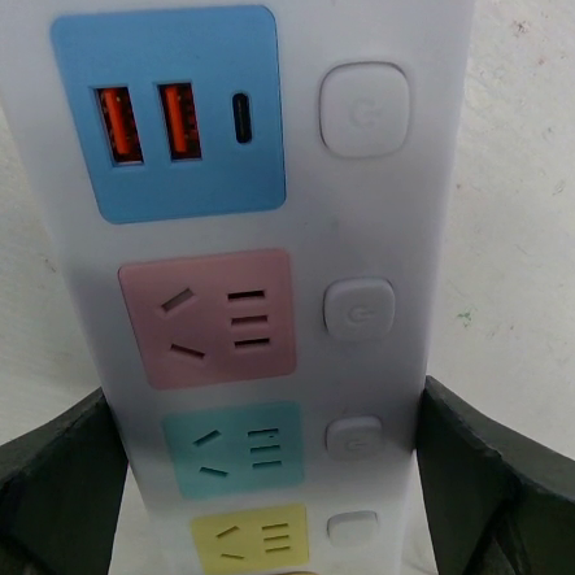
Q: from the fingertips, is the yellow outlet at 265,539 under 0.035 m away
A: no
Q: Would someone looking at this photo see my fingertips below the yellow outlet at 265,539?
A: no
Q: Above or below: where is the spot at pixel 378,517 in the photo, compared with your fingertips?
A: below
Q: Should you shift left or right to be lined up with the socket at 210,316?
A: left
